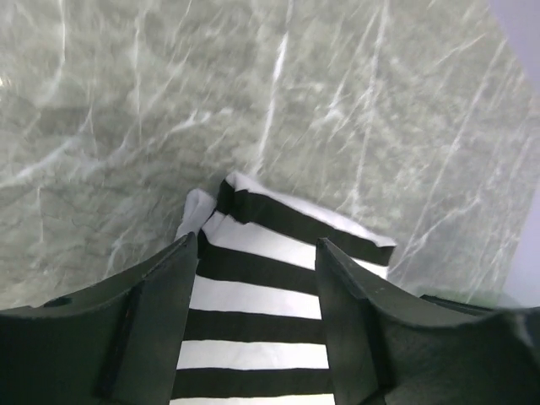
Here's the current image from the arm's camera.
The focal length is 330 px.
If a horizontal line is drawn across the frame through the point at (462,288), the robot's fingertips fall above it.
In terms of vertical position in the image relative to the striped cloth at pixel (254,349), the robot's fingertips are further up.
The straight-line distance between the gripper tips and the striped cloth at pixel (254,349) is 12 cm.
